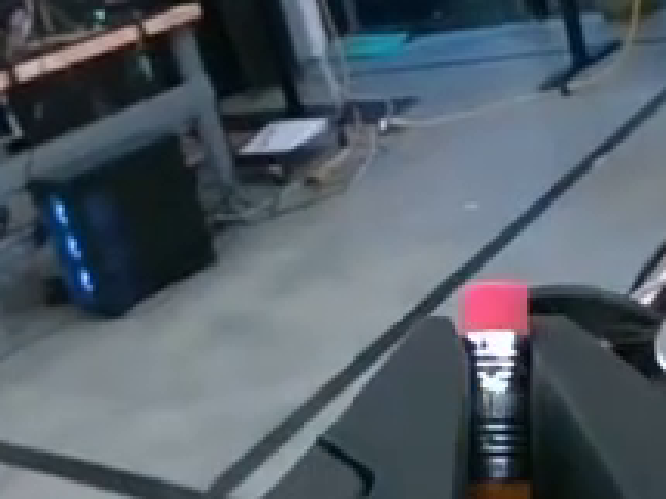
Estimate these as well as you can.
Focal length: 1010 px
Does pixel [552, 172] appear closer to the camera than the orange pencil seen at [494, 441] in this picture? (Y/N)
N
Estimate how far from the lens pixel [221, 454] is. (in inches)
Maybe 92.8 inches.
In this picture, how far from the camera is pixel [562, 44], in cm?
509.5 centimeters, roughly.
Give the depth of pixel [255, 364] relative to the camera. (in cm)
The depth is 275.8 centimeters.
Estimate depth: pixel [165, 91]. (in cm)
It's roughly 364.7 centimeters from the lens.
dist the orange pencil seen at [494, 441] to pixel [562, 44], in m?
They're about 5.253 meters apart.
